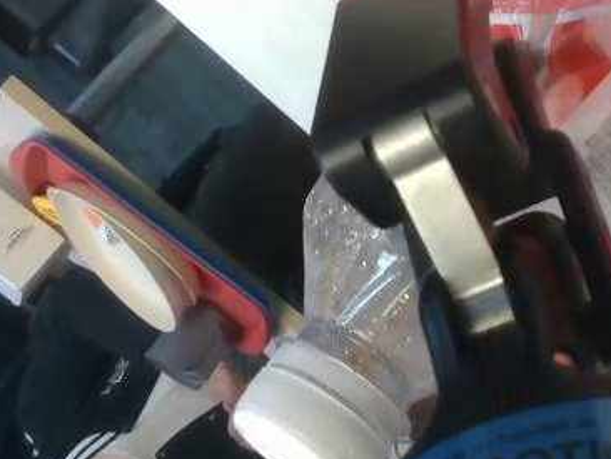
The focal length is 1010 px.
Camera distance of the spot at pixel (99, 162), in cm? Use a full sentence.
The range from the camera to the spot at pixel (99, 162) is 120.7cm.
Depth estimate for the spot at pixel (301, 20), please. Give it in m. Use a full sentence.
The camera is separated from the spot at pixel (301, 20) by 0.533m.
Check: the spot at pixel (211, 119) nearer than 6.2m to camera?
Yep.
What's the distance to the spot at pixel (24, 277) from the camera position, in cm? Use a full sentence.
The camera is separated from the spot at pixel (24, 277) by 136.1cm.
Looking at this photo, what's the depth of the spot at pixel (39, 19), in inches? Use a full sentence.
Looking through the camera, the spot at pixel (39, 19) is about 63.5in away.
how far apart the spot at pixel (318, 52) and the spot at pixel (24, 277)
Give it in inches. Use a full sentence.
The 3D distance between the spot at pixel (318, 52) and the spot at pixel (24, 277) comes to 35.7in.
